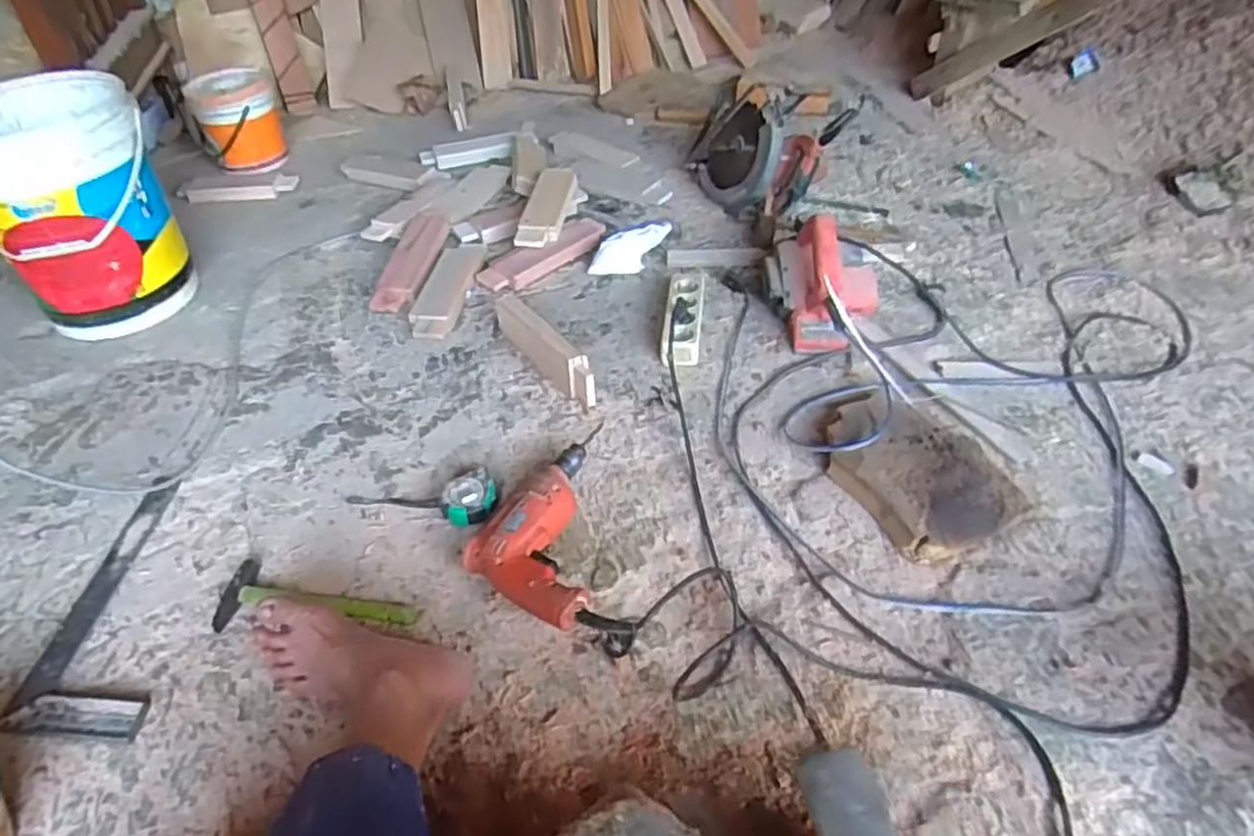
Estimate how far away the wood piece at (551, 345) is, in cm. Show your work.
Opposite edges: (495, 305), (595, 394)
Physical span ≈ 20.5 cm
Span in the image = √((595 − 495)² + (394 − 305)²) = 134 px
Focal length ≈ 730 px
Distance from the camera = focal length × physical span ÷ span in the image = 730 × 20.5 ÷ 134 = 111.7 cm
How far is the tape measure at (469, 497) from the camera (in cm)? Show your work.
Opposite edges: (469, 470), (469, 526)
Physical span ≈ 7.1 cm
Span in the image = 526 − 470 = 56 px
Distance from the camera = focal length × physical span ÷ span in the image = 730 × 7.1 ÷ 56 = 92.6 cm
